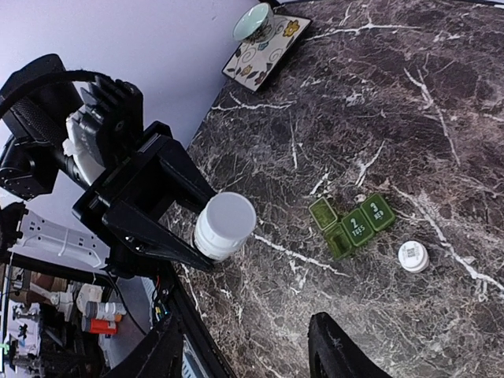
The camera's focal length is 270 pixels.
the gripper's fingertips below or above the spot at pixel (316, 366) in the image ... above
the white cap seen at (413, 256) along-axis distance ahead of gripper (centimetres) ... 10.2
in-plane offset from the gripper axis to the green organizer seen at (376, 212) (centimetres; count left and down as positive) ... [-14.7, 5.5]
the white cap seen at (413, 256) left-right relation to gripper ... right
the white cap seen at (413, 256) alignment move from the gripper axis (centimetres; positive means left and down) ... [-15.6, 5.9]
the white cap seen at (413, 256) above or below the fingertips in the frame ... above
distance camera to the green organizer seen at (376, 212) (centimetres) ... 27.7
